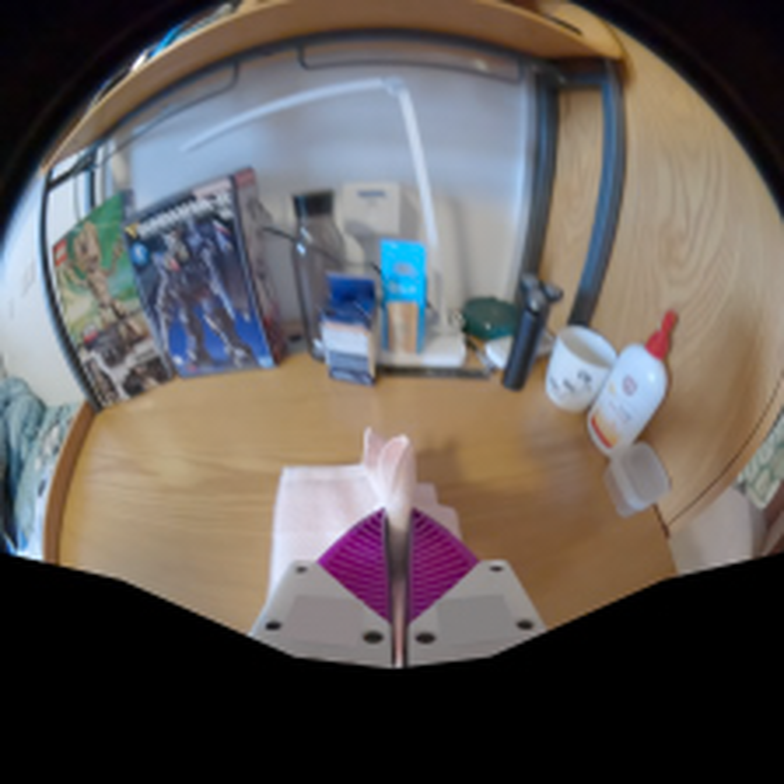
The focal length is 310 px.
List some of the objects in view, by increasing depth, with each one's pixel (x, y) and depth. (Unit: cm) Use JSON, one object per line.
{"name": "clear plastic container", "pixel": [635, 477], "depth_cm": 25.9}
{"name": "white bottle with red cap", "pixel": [638, 383], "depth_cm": 26.0}
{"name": "robot model kit box", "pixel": [187, 253], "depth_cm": 29.7}
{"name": "black electric shaver", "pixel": [537, 295], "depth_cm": 31.9}
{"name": "white cup", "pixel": [582, 362], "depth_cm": 33.1}
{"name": "clear bottle", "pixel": [316, 253], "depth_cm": 36.0}
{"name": "white desk lamp", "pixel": [442, 348], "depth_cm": 45.8}

